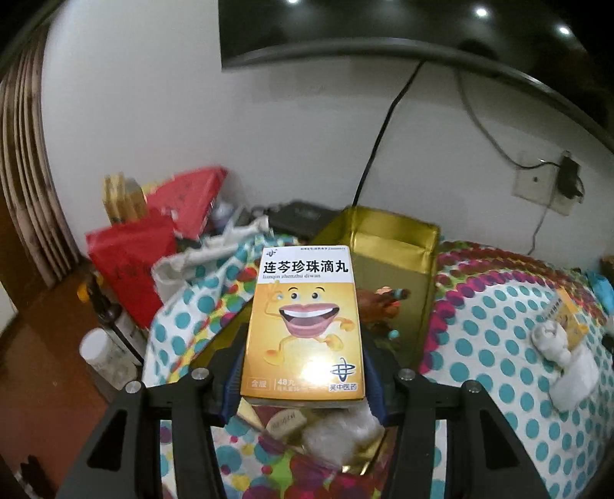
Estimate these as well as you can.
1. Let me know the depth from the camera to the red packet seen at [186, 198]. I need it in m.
Its depth is about 0.431m.
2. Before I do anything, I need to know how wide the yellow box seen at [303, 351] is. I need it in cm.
About 4.9cm, judging by the image.
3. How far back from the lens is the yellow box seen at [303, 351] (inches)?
Roughly 3.7in.
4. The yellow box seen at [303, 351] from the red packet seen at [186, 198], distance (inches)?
About 17.7in, straight-line.
